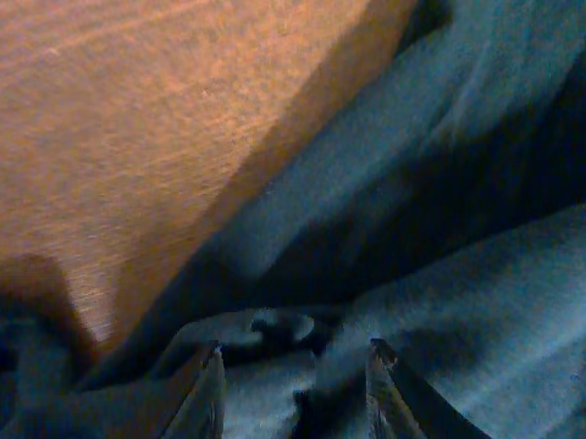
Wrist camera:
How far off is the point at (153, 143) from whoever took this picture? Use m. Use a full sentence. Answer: The depth at the point at (153, 143) is 0.142 m.
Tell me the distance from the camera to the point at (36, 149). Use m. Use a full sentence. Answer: In camera coordinates, the point at (36, 149) has a depth of 0.146 m.
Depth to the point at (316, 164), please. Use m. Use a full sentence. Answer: The range from the camera to the point at (316, 164) is 0.131 m.
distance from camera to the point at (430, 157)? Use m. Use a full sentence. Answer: The distance from the camera to the point at (430, 157) is 0.137 m.
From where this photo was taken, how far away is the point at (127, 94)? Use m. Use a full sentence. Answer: The point at (127, 94) has a depth from the camera of 0.140 m.
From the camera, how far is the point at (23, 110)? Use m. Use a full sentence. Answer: From where the picture was taken, the point at (23, 110) is about 0.144 m away.
